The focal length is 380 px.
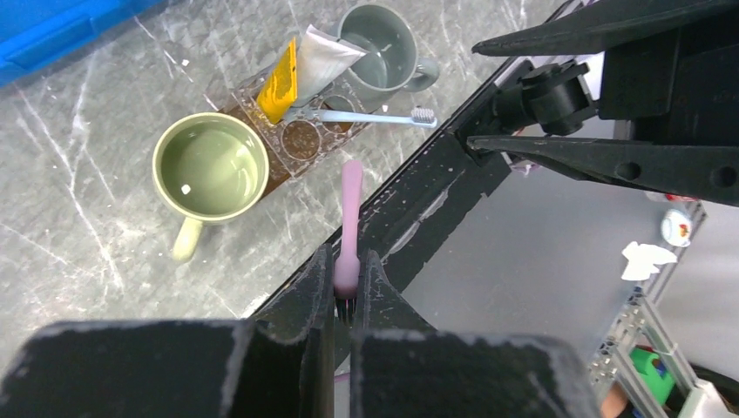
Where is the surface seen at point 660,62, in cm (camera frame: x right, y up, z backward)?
(13.9, 7.1, -17.7)

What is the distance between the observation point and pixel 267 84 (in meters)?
0.32

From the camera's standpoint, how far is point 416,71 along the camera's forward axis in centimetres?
41.0

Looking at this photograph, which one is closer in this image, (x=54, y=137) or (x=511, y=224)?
(x=54, y=137)

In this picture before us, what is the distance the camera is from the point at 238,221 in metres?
0.43

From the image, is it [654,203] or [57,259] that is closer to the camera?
[57,259]

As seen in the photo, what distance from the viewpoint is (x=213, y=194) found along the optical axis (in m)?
0.39

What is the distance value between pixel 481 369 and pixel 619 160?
17.6cm

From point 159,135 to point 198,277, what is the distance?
158mm

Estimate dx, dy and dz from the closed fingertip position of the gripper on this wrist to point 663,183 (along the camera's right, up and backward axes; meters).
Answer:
(0.130, 0.029, -0.008)

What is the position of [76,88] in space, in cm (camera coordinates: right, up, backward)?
(-28.8, 12.1, -36.6)

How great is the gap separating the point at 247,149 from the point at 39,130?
0.651 ft

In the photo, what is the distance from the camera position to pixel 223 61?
1.388 feet

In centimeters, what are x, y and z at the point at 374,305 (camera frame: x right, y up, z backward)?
(0.1, -2.2, -8.7)

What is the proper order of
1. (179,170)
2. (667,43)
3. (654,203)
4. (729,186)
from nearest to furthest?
(729,186) → (667,43) → (179,170) → (654,203)

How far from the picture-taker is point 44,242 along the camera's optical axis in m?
0.35

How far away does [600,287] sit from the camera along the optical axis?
687mm

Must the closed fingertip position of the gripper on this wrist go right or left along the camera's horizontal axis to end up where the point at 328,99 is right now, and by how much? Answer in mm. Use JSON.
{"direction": "left", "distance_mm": 34}

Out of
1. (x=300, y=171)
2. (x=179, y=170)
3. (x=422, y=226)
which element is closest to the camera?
(x=300, y=171)

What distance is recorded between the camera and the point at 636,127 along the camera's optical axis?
19.2 cm

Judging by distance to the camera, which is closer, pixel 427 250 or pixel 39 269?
pixel 39 269

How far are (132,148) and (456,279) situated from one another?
1.441 ft

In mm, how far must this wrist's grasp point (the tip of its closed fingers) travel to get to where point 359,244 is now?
342

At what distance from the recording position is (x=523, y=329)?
60.5 centimetres

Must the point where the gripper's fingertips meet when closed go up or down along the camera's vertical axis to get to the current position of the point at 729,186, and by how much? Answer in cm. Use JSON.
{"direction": "up", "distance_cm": 2.7}

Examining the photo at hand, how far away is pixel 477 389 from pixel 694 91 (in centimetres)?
20.0
